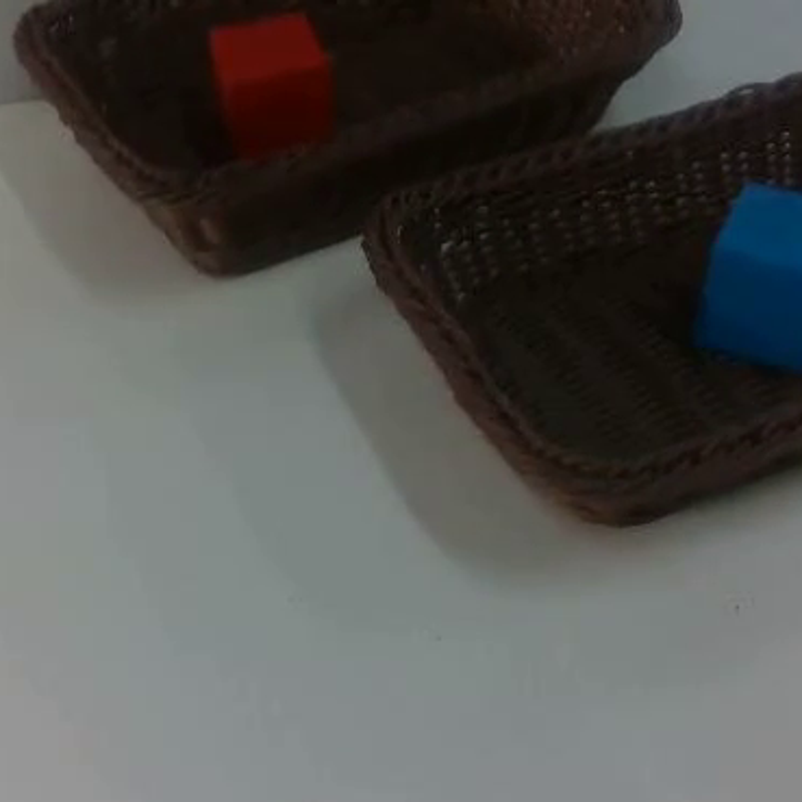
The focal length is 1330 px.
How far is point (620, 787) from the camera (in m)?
0.446
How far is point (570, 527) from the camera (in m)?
0.523
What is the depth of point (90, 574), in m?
0.519
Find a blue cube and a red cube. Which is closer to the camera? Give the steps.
Blue cube: pixel (787, 244), depth ≈ 52.8 cm
Red cube: pixel (274, 88), depth ≈ 62.3 cm
Depths: 52.8 < 62.3
Closer to the camera: blue cube
